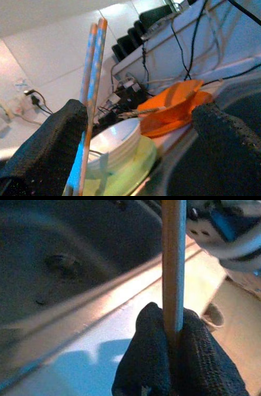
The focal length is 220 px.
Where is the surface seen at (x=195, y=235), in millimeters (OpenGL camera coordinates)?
(43, 41, -139)

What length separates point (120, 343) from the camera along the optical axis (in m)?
0.17

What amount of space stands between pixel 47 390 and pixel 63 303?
0.223 feet

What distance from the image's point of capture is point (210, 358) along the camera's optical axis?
0.203 ft

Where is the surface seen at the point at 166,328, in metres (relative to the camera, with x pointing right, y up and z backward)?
(0.013, -0.011, -0.077)

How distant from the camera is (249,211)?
0.10m

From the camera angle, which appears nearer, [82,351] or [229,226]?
[229,226]

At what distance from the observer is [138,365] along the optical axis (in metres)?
0.06

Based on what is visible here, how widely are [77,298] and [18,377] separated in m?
0.08

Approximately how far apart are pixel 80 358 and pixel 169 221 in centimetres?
11.3

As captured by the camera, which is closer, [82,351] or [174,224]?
[174,224]

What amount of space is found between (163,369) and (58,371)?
99 mm

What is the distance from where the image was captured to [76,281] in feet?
1.55

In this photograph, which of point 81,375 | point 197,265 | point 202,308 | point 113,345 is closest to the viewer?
point 81,375

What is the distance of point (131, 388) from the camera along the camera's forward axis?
0.194 feet

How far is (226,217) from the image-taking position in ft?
0.37

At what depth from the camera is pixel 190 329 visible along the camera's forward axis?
0.07 m

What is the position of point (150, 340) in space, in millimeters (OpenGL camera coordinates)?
(7, -14, -70)

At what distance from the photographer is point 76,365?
0.480ft

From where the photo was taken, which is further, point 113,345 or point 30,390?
point 113,345

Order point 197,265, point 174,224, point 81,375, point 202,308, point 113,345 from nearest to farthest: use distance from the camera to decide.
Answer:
point 174,224 → point 81,375 → point 113,345 → point 202,308 → point 197,265

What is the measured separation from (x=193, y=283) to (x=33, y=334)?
212mm

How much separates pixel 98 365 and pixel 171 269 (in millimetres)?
104
